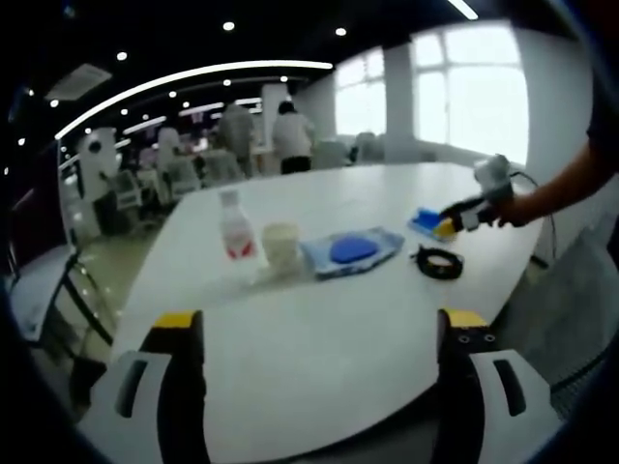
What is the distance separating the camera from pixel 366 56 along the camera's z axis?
2.899 m

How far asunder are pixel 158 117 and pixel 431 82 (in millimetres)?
6434

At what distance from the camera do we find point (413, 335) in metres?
0.236

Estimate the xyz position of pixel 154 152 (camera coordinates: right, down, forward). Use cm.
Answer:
(-263.7, -122.2, 239.5)

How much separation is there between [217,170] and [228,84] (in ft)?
13.421

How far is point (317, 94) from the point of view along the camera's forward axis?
4.786 metres

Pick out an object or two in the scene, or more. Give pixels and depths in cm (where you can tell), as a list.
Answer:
- crinkly plastic pouch (353, 252): 41.3 cm
- pale paper cup (282, 246): 34.2 cm
- clear plastic bottle (235, 227)
- black cable (438, 262)
- glossy blue pack (427, 221): 52.1 cm

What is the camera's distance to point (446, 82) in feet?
5.923

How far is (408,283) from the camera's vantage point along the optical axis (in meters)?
0.335

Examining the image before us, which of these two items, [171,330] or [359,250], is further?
[359,250]

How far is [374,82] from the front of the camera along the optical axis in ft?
9.913

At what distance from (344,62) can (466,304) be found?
5.015 meters

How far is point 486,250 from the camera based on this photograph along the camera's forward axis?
0.393 metres

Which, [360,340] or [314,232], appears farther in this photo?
[314,232]

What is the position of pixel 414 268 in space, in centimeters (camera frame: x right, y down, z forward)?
(19.4, 8.1, 37.2)

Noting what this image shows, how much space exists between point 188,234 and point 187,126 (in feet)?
9.778

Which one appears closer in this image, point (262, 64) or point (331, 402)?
point (331, 402)

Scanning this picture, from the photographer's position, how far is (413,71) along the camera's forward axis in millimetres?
2169
